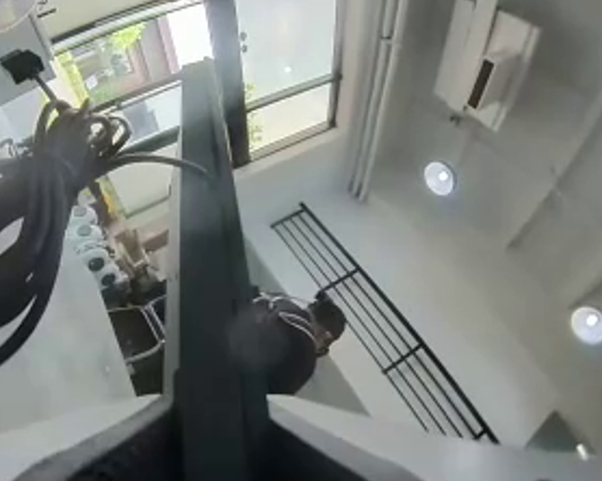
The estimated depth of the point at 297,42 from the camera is 14.1 feet.
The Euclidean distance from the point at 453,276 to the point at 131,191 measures 18.2 feet.
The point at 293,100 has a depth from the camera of 16.4 feet.
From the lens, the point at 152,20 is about 9.4 feet away.
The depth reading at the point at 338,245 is 19.6 feet.
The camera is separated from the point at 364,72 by 16.3 feet.
